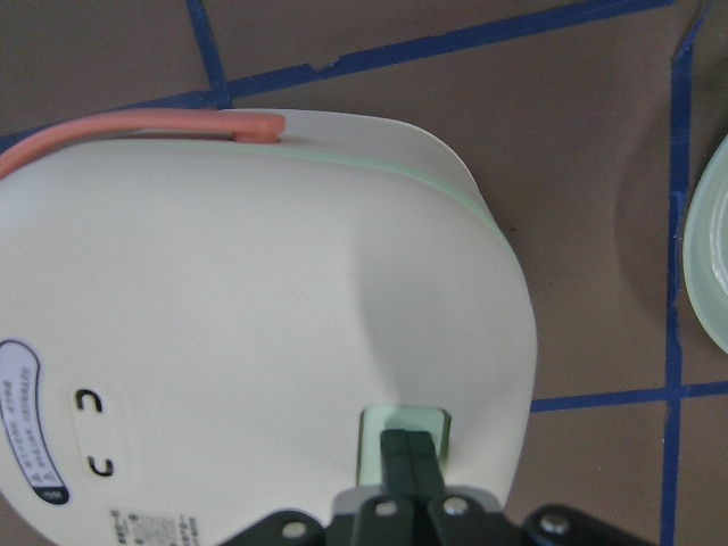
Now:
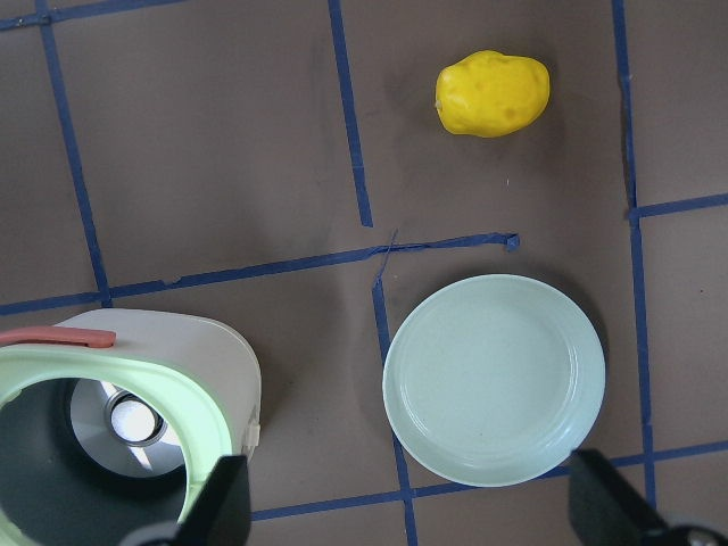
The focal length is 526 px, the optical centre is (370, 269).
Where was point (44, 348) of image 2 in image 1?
[151, 141]
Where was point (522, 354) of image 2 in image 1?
out of view
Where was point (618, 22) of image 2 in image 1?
out of view
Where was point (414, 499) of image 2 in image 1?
[684, 400]
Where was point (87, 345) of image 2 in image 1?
[233, 138]
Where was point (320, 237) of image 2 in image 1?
out of view
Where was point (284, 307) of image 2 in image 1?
[513, 103]
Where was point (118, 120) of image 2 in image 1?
out of view
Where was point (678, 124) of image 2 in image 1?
out of view
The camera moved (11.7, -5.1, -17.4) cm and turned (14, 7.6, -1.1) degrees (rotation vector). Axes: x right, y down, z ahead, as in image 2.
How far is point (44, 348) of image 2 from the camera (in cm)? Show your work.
Match in image 1: (151, 141)
Lens distortion: small
Corrected for the turn = (151, 141) rotated by (-14, -7.6, 1.1) degrees = (73, 263)
Shift in y = 263 − 348 = -85 px
Pixels from centre = 263 − 269 = -6 px
Depth = (focal length × move down − pixels from centre × move ahead) / shift = (526 × (-5.1) − (-6) × (-17.4)) / (-85) = (-2682.6 − 104.4) / (-85) = -2787 / (-85) = 32.8 cm
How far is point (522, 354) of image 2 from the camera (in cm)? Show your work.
Match in image 1: out of view, so can't triangulate
Estimated depth ≈ 48.1 cm
